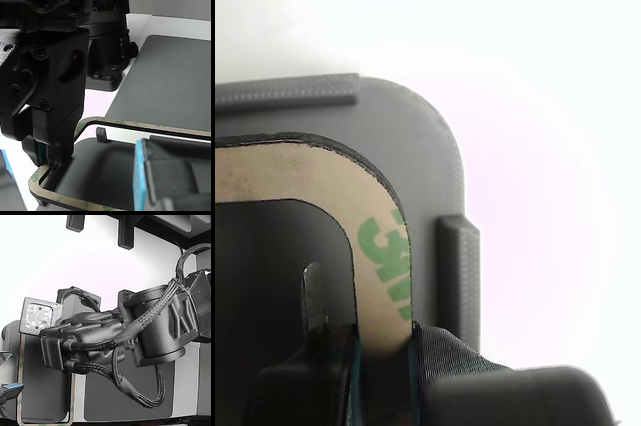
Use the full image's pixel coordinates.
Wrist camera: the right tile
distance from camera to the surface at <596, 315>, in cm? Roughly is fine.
about 26 cm

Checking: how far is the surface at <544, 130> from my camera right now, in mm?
about 247 mm

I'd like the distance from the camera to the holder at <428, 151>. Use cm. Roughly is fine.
about 19 cm

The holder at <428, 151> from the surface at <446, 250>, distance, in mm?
about 31 mm

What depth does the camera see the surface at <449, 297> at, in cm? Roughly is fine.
about 18 cm

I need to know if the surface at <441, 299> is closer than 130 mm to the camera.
nope

